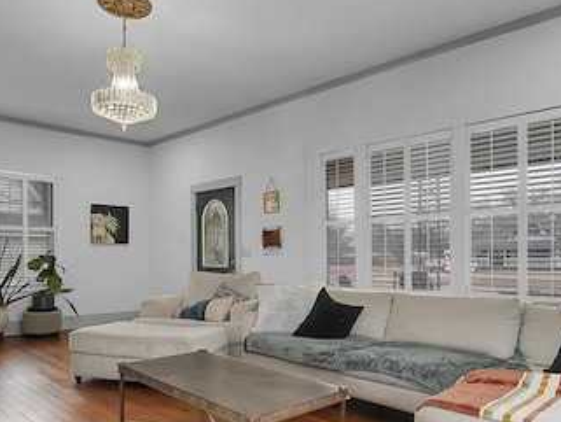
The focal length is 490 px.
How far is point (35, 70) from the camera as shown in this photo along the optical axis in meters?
5.37

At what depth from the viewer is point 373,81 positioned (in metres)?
5.16

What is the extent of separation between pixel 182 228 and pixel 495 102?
16.1ft

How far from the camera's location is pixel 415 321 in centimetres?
374

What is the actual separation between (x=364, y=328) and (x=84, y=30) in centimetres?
343

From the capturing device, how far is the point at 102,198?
790 centimetres

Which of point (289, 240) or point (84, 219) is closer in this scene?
point (289, 240)

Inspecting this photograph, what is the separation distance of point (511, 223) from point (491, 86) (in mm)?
1163

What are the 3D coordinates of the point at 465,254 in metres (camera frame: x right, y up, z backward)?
(1.63, -0.40, -4.22)

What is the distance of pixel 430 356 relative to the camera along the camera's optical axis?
3134 millimetres

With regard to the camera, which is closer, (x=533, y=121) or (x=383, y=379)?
(x=383, y=379)

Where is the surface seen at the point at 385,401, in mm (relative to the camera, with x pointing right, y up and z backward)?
(701, -1270, -3109)

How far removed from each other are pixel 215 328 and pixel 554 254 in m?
2.90

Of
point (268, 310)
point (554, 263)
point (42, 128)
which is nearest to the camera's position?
point (554, 263)

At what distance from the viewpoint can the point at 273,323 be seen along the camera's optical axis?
4324 millimetres

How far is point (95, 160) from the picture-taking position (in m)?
7.89

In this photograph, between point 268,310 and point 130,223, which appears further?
point 130,223

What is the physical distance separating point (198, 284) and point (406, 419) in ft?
9.87

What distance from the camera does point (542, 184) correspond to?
151 inches

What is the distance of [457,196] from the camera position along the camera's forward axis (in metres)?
4.32

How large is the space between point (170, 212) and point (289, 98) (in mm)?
2969

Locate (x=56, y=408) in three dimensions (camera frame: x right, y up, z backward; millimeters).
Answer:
(-1649, -1473, -3571)

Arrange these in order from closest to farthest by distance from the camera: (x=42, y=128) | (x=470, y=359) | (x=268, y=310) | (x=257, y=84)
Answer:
(x=470, y=359) → (x=268, y=310) → (x=257, y=84) → (x=42, y=128)
